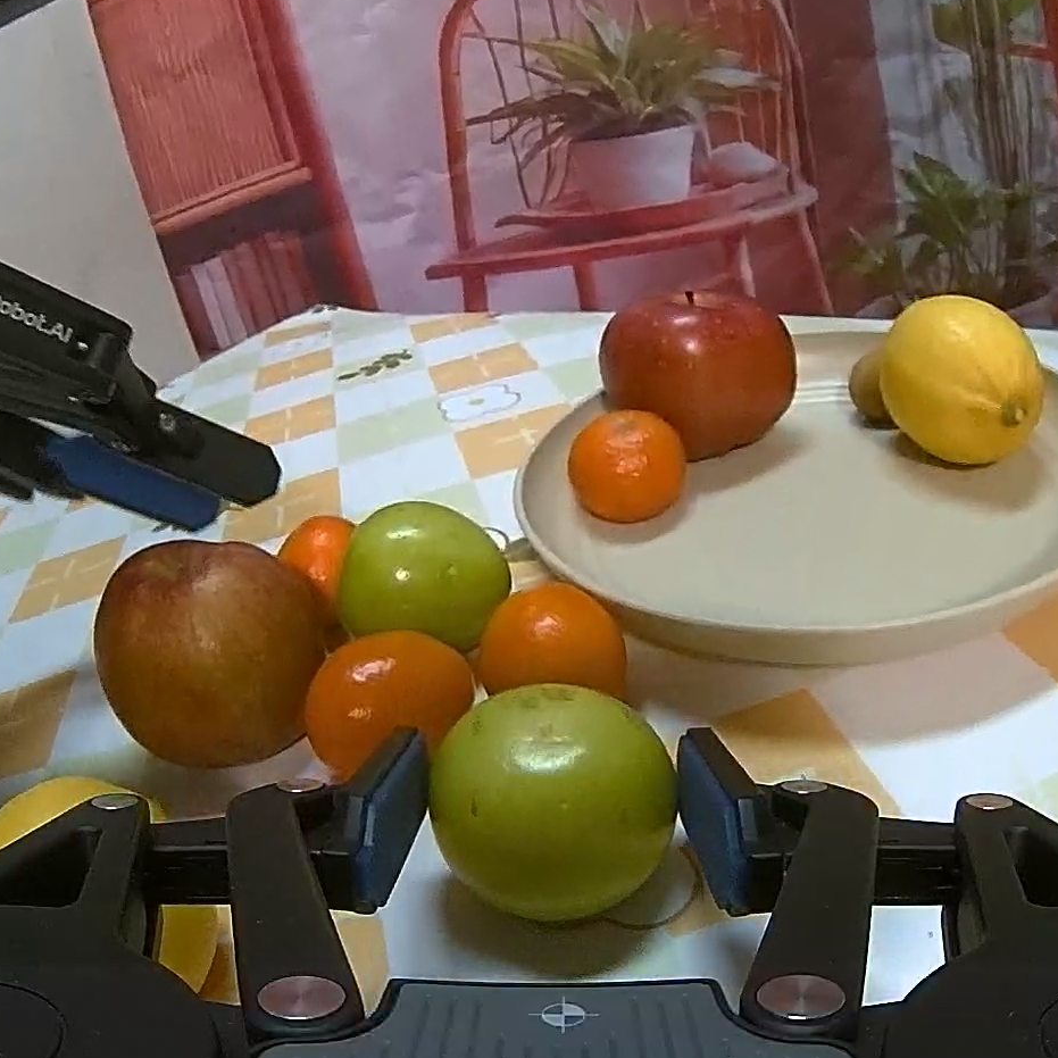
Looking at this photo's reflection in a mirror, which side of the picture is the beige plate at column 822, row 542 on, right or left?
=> left
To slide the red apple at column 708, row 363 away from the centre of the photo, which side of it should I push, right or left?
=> left
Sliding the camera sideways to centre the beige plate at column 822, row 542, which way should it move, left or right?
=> right
